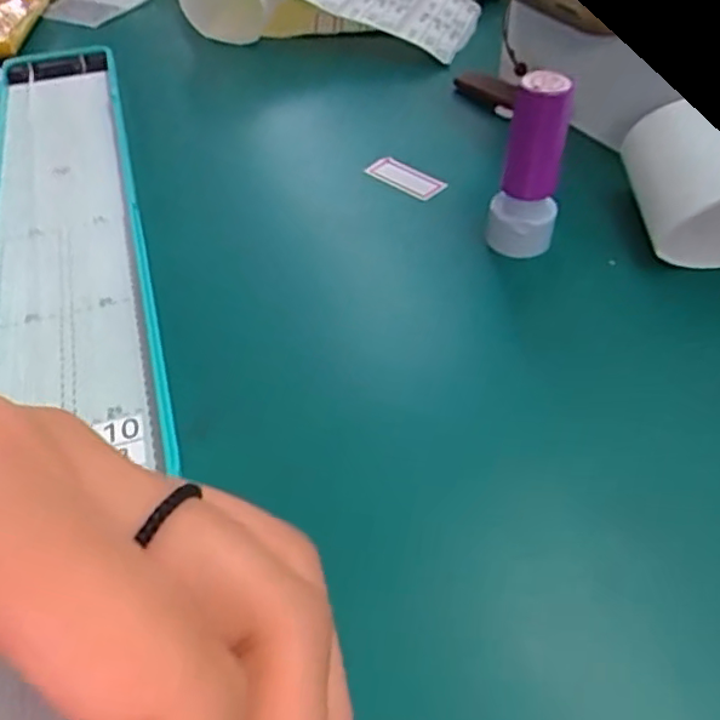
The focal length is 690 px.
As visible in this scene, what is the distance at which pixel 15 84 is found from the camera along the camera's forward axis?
14.14 inches

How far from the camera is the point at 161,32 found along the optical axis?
1.475 ft

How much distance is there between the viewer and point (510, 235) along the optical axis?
9.74 inches

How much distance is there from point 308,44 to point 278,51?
0.021m

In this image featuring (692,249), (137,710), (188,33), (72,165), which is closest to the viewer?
(137,710)

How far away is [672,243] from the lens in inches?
9.26

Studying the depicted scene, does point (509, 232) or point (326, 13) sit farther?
point (326, 13)

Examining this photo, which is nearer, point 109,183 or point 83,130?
point 109,183

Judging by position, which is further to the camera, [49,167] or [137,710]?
[49,167]

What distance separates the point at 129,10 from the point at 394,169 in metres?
0.292

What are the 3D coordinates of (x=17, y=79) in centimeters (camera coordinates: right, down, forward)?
(-18.1, -14.8, 36.3)

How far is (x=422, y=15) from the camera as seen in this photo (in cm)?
40.4

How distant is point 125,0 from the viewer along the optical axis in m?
0.472

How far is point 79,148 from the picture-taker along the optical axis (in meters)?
0.309

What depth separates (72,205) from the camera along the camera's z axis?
0.273 metres

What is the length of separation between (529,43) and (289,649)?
0.282 metres

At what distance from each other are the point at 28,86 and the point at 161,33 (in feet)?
0.408

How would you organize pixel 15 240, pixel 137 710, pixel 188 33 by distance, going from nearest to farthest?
pixel 137 710 < pixel 15 240 < pixel 188 33

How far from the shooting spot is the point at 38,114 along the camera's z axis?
343mm

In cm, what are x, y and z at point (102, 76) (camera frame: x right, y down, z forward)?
(-13.5, -14.9, 36.0)

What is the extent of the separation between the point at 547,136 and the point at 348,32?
23.5 centimetres

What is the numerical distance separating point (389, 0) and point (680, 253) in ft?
0.851

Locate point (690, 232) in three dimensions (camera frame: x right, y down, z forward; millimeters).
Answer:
(111, -43, 231)
